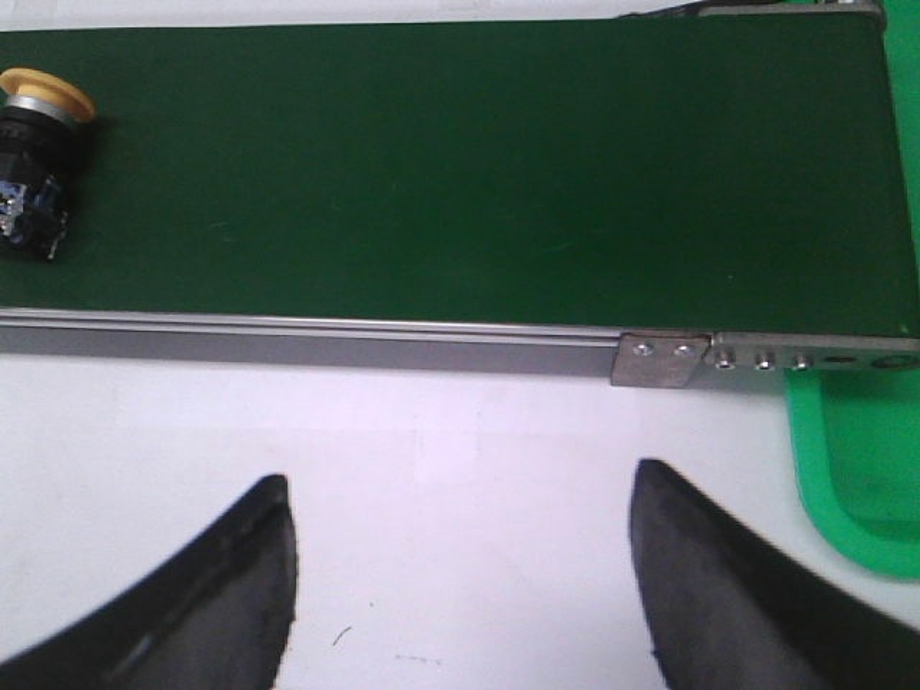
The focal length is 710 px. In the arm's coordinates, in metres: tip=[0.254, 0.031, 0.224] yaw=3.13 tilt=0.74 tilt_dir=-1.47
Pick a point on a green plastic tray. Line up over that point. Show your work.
Green plastic tray: at (854, 420)
Spot straight below the gripper: (525, 578)
Gap right in the picture ~ 0.152 m
Gap up in the picture ~ 0.065 m
Picture right, in the arm's axes = (cos(yaw), sin(yaw)) = (cos(3.13), sin(3.13)) = (-1.000, 0.012)
Picture up, in the arm's axes = (-sin(yaw), cos(yaw)) = (-0.012, -1.000)
Move = gap right * picture right + gap up * picture up = 0.152 * (-1.000, 0.012) + 0.065 * (-0.012, -1.000) = (-0.153, -0.063) m
Target = tip + move = (0.254, 0.031) + (-0.153, -0.063) = (0.101, -0.032) m
Length of the move = sqrt((-0.153)**2 + (-0.063)**2) = 0.165 m
Already lined up (within 0.02 m)? 0.165 >= 0.02, so no
